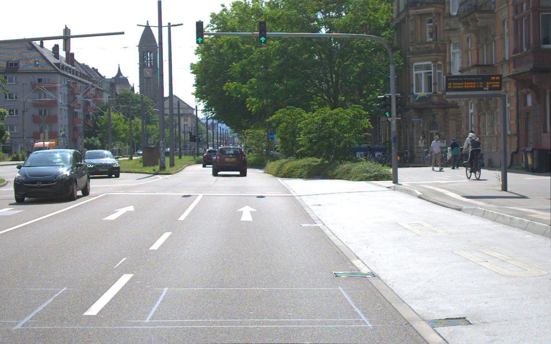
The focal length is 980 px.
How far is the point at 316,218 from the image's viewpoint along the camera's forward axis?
21689 millimetres

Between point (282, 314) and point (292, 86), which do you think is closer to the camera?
point (282, 314)

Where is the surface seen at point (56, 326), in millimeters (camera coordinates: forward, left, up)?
(8498, 1879, -1359)

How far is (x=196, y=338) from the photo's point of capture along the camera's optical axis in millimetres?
8072

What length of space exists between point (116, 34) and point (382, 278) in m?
25.2

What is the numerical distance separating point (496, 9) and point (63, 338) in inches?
1809

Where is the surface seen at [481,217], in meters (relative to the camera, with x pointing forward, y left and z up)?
(19.63, -4.16, -0.98)

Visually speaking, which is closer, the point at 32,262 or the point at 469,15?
the point at 32,262

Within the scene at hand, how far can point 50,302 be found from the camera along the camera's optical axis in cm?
983

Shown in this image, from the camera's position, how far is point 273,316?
9062mm

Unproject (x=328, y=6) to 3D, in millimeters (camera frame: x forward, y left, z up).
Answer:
(78270, -4328, 12857)

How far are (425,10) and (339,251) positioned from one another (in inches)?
2395

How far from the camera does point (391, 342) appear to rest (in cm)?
777

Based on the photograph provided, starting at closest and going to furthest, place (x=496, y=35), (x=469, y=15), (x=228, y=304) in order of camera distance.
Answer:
(x=228, y=304) < (x=496, y=35) < (x=469, y=15)

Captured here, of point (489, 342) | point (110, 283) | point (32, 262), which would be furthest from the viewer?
point (32, 262)

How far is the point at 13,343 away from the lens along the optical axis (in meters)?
7.77

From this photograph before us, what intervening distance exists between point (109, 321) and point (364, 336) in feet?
7.59

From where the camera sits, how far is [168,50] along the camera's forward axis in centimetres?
5662

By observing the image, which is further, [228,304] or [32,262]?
[32,262]

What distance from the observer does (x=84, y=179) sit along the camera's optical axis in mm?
28207

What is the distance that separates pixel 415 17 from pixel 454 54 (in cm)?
739

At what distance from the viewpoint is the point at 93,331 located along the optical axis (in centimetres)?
816

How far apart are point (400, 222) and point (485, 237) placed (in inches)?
149
